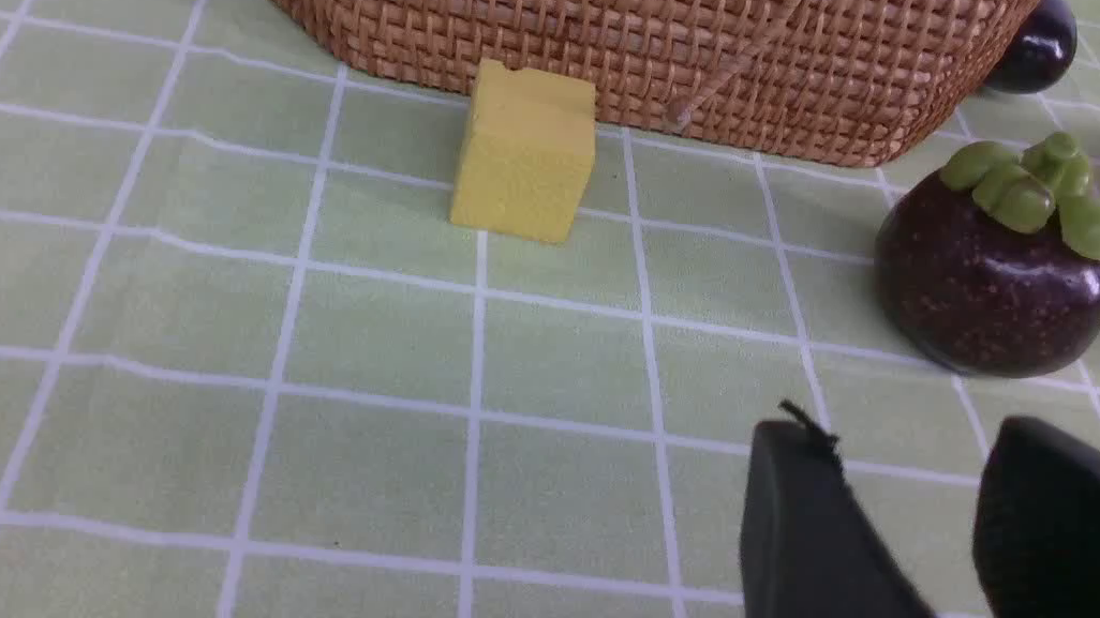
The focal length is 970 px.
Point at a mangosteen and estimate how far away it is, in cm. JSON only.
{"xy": [999, 275], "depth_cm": 25.9}
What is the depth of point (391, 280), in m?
0.269
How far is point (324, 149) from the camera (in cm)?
29.7
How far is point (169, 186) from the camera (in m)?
0.272
